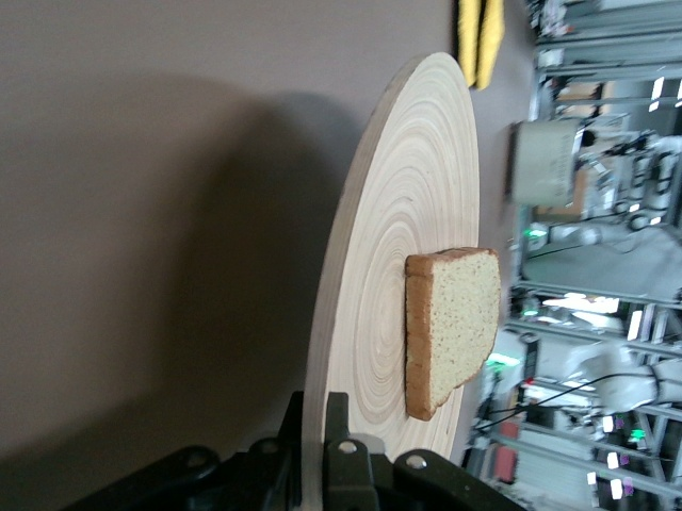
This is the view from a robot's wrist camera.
Question: What's the z-distance of pixel (211,312) from the camera? (Unit: meters) Digits only.
Answer: 0.190

Question: Which is further off, pixel (474,247) or the plate?
Answer: pixel (474,247)

Question: Can you tell how far pixel (151,94) is from the camera? (Unit: meters) Digits only.
Answer: 0.149

